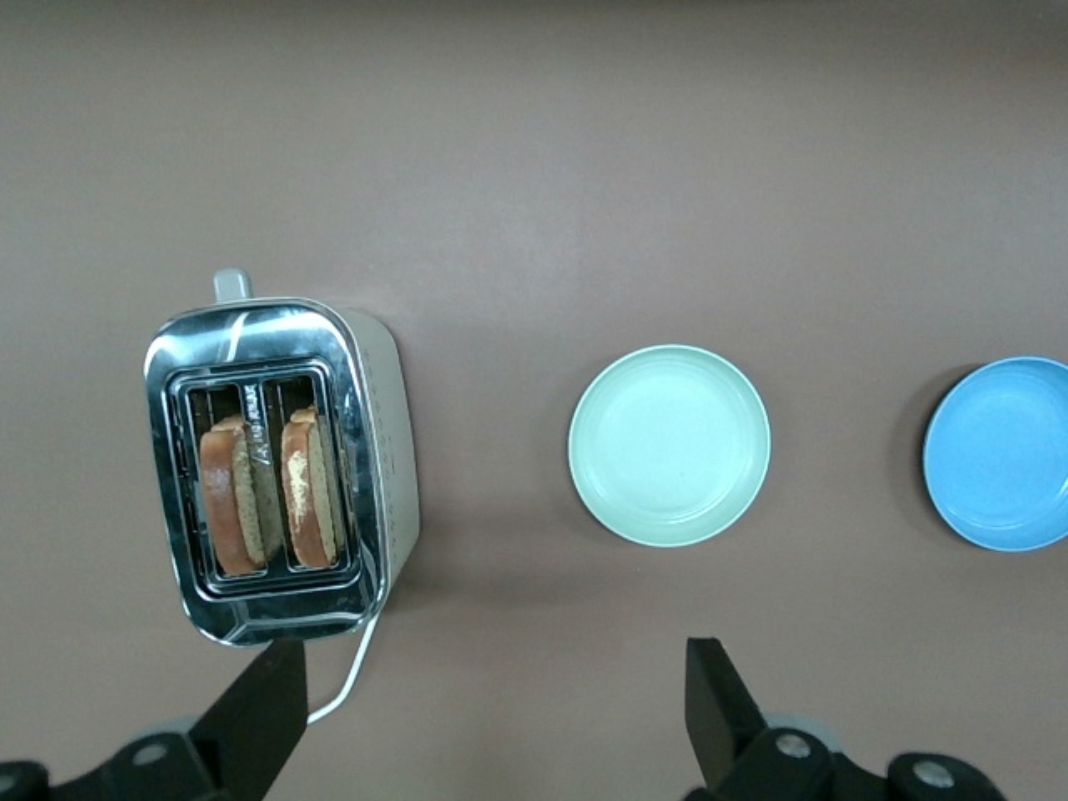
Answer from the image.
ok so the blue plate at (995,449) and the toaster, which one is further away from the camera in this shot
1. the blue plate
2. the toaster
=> 1
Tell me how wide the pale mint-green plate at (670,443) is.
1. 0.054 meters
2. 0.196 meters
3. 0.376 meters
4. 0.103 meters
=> 2
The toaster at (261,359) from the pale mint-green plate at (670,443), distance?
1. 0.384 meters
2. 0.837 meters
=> 1
